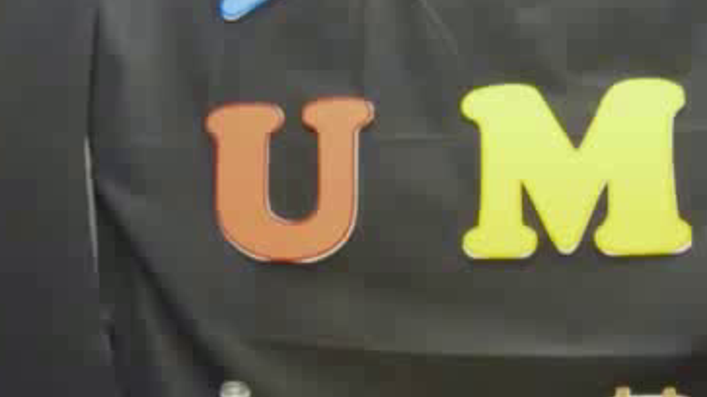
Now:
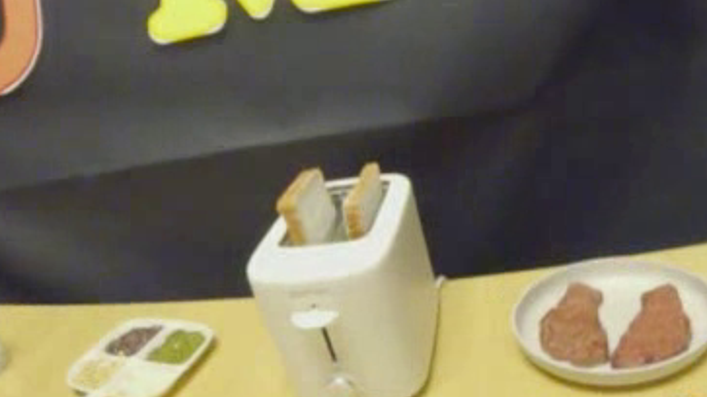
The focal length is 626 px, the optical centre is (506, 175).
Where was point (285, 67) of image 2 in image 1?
[576, 292]
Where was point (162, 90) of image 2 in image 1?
[459, 291]
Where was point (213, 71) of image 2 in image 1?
[510, 283]
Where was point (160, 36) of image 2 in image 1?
[473, 251]
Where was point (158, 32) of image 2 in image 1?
[472, 247]
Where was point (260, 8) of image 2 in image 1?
[567, 245]
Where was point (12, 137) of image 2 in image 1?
[299, 299]
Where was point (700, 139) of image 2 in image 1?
out of view
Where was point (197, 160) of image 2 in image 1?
[489, 358]
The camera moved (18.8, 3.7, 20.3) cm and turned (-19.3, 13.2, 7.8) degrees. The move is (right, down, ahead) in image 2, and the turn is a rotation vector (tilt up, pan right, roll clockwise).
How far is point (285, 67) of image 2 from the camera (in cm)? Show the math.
Same point in image 1: (576, 292)
Lens distortion: too large to triangulate
Depth: about 76.8 cm
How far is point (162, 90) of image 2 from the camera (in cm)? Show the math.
Same point in image 1: (459, 291)
Lens distortion: too large to triangulate
Depth: about 75.4 cm
